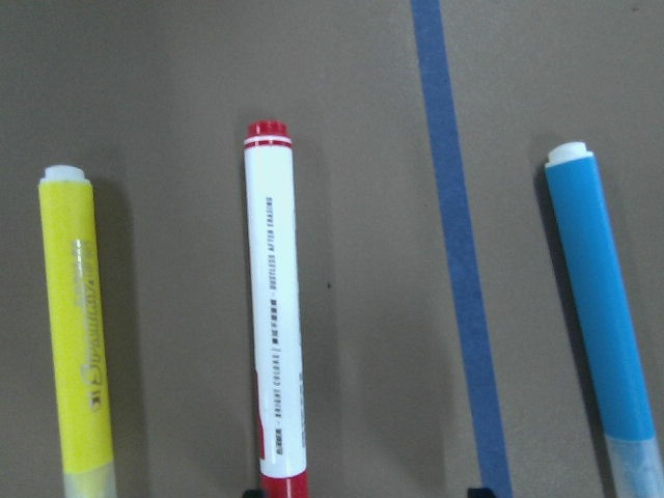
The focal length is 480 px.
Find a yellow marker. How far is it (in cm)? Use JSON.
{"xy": [81, 342], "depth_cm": 15.2}
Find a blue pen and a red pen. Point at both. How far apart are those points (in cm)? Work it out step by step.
Blue pen: pixel (603, 322), depth ≈ 15.5 cm
Red pen: pixel (276, 332), depth ≈ 15.2 cm
Difference across the image ≈ 10.5 cm
Depth difference = 15.5 - 15.2 = 0.3 cm
Distance = sqrt(difference across the image^2 + depth difference^2) = sqrt(10.5^2 + 0.3^2) = 10.5 cm
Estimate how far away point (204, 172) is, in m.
0.167
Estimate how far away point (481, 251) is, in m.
0.167
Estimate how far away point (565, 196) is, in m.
0.157
